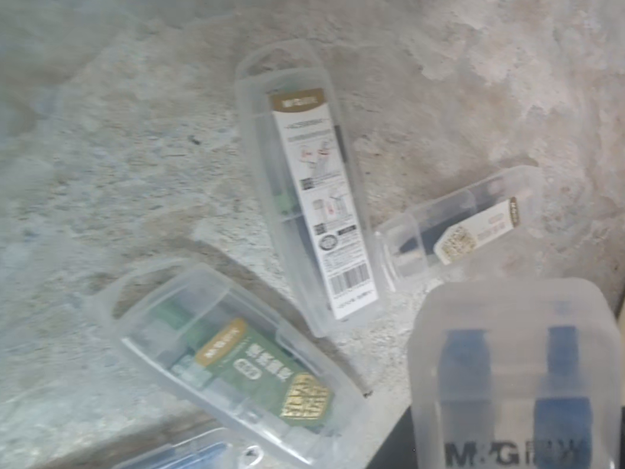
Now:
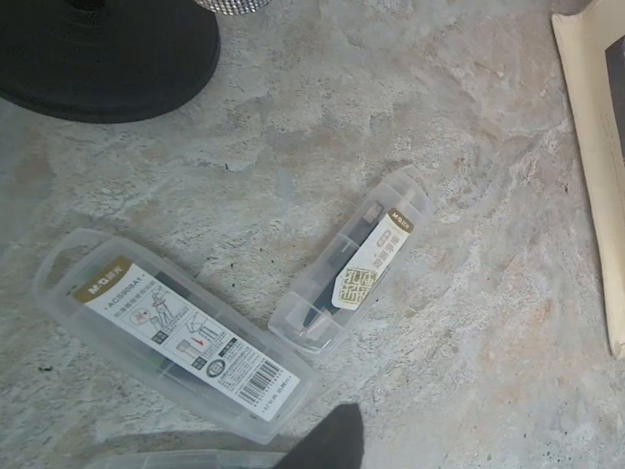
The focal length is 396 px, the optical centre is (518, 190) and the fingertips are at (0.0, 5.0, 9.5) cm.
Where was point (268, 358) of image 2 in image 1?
[367, 262]
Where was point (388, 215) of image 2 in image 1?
[508, 201]
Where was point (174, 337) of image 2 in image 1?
[316, 191]
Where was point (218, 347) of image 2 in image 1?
[340, 225]
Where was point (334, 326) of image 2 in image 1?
[420, 267]
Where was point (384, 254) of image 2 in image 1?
[488, 233]
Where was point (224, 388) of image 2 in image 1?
[324, 265]
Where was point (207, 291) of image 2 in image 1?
[354, 166]
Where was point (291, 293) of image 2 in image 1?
[408, 214]
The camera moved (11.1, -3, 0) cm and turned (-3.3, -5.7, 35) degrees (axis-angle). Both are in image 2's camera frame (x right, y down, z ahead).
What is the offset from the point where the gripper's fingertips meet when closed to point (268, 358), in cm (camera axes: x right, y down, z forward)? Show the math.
In image 1: (367, 262)
Lens distortion: small
Without the rotation = (367, 262) rotated by (3.3, 5.7, -35) degrees = (469, 298)
Disparity in x = 469 - 268 = 201 px
Pixels from centre = 469 - 518 = -49 px
Depth = (focal length * move right - pixels from centre * move ahead) / disparity = (396 * 11.1 - (-49) * 0) / 201 = (4395.6 - 0) / 201 = 4395.6 / 201 = 21.9 cm
Right of the camera: about -13.8 cm
Down from the camera: about 8.7 cm
Offset = (right, down, depth) - fingertips = (-13.8, 8.7, 21.9) - (0.0, 5.0, 9.5) = (-13.8, 3.7, 12.4) cm
Between the fingers? no
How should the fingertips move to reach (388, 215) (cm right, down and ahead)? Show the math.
In image 1: (508, 201)
Lens distortion: small
Without the rotation = (508, 201) rotated by (3.3, 5.7, -35) degrees = (546, 172)
Disparity in x = 546 - 388 = 158 px
Pixels from centre = 546 - 518 = 28 px
Depth = (focal length * move right - pixels from centre * move ahead) / disparity = (396 * 11.1 - 28 * 0) / 158 = (4395.6 - 0) / 158 = 4395.6 / 158 = 27.8 cm
Right of the camera: about -9.1 cm
Down from the camera: about 1.6 cm
Offset = (right, down, depth) - fingertips = (-9.1, 1.6, 27.8) - (0.0, 5.0, 9.5) = (-9.1, -3.4, 18.3) cm
Between the fingers? no
